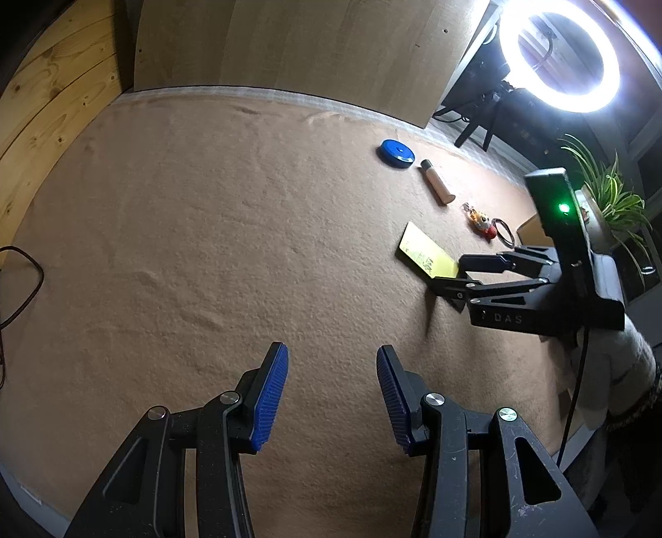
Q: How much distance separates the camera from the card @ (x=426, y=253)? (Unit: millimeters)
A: 249 millimeters.
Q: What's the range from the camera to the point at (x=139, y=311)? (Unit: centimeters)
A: 14.7 centimeters.
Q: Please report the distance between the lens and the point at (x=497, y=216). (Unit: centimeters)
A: 34.3 centimeters.
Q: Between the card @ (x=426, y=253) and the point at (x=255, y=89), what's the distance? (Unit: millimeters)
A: 364 millimeters.
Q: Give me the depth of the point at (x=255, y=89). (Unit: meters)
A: 0.311 meters.
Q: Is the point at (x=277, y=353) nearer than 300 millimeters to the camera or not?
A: Yes.
